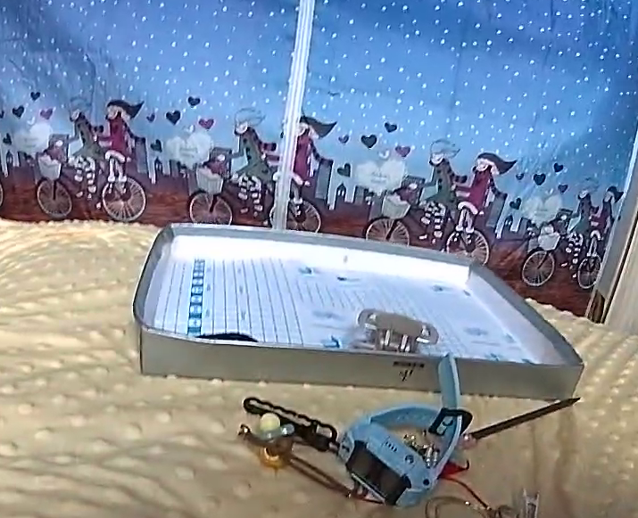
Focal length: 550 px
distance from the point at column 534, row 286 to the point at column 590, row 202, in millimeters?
243 millimeters.
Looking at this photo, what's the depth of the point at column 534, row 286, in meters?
1.211 meters.
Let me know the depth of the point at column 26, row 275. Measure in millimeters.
416 millimeters.
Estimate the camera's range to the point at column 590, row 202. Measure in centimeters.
116.1 centimeters.
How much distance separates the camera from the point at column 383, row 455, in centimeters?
27.2 centimeters.
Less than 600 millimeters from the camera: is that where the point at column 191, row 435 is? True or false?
True.
